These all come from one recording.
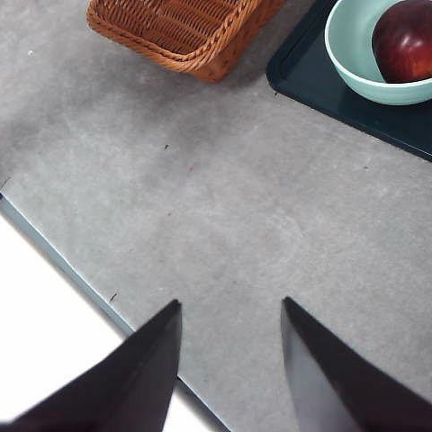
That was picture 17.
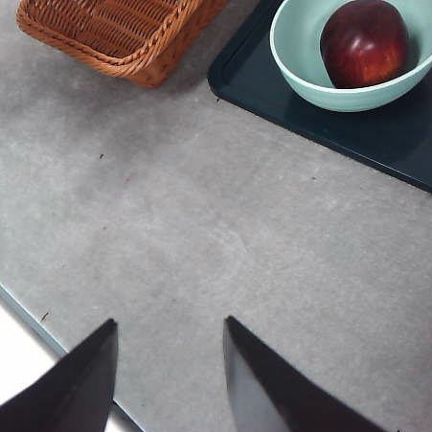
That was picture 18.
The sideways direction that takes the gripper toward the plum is right.
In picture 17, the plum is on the right.
